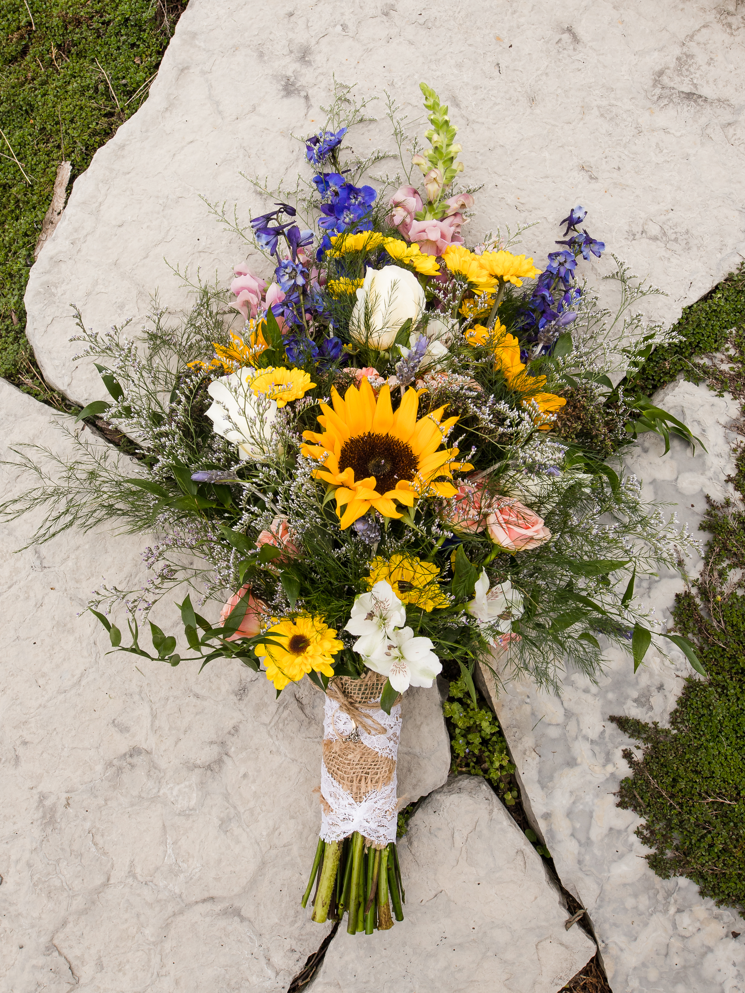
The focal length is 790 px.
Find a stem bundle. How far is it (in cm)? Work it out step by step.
Position in the image: (356, 885)
Opposite edges: (314, 858), (402, 915)
Size in pixels = sqrt((402 - 314)^2 + (915 - 858)^2) = 105 px
Real size: about 8.0 cm
Depth = focal length * real size / size in pixels = 790 * 8.0 / 105 = 60.2 cm
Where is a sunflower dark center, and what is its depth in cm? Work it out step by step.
Position in the image: (378, 459)
Opposite edges: (341, 451), (415, 469)
Size in pixels = sqrt((415 - 341)^2 + (469 - 451)^2) = 76 px
Real size: about 4.4 cm
Depth = focal length * real size / size in pixels = 790 * 4.4 / 76 = 45.7 cm
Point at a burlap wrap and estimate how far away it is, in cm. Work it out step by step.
Position in the image: (359, 761)
Opposite edges: (359, 679), (371, 842)
Size in pixels = sqrt((371 - 359)^2 + (842 - 679)^2) = 163 px
Real size: about 12.1 cm
Depth = focal length * real size / size in pixels = 790 * 12.1 / 163 = 58.6 cm
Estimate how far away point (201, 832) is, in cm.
63.5
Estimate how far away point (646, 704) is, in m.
0.65
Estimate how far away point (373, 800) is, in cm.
58.8
